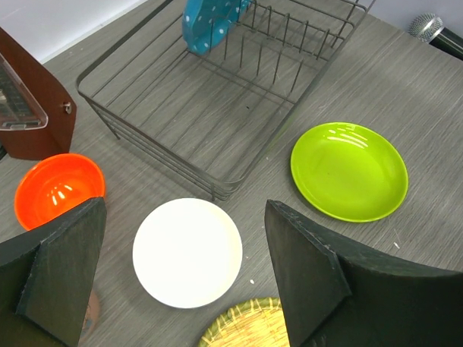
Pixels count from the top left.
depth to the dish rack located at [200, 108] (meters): 0.522
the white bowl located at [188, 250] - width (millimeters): 116
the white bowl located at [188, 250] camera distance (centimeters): 35.7
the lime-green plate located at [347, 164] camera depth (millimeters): 457
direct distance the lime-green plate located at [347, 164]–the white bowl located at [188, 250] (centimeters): 26.1
